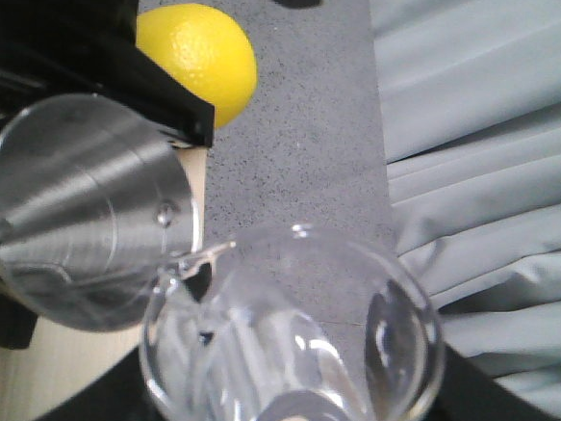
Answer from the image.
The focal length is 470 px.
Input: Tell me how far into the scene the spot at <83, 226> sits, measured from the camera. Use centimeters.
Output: Depth: 11.0 centimeters.
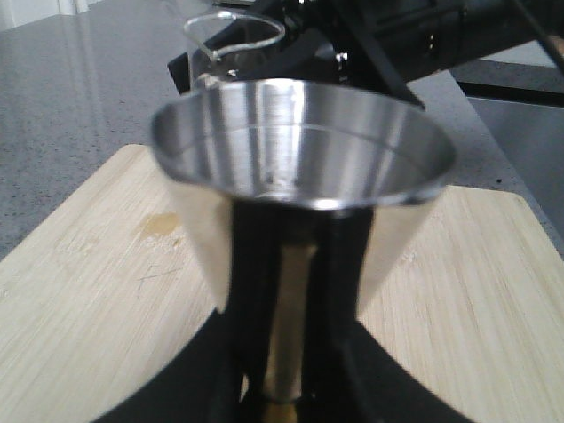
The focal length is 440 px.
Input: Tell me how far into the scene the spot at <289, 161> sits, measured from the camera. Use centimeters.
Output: Depth: 9.3 centimeters.
